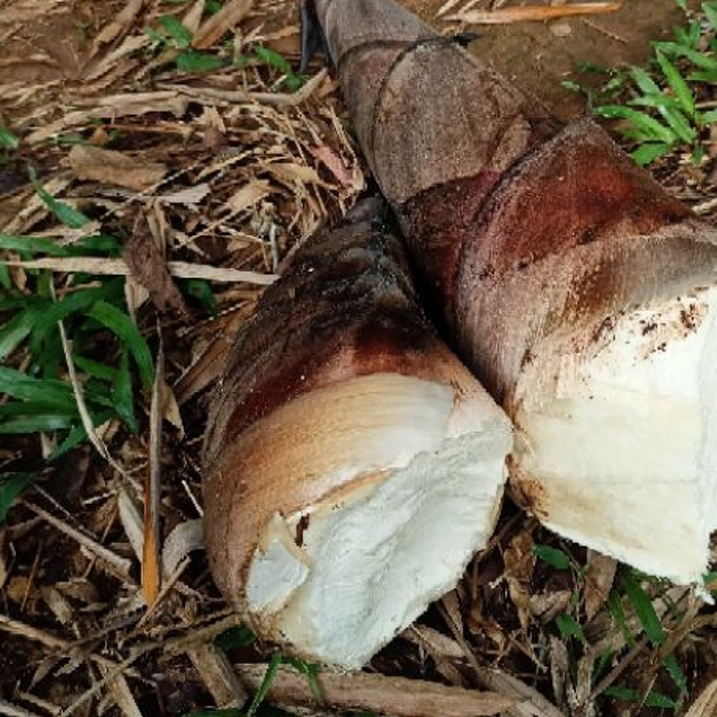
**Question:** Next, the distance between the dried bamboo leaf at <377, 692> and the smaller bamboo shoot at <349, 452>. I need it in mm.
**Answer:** 151 millimeters

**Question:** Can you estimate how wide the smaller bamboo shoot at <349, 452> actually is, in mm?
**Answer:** 132 millimeters

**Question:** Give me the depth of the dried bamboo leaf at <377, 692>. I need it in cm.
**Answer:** 64.9 centimeters

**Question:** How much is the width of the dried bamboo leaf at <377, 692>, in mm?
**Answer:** 18 millimeters

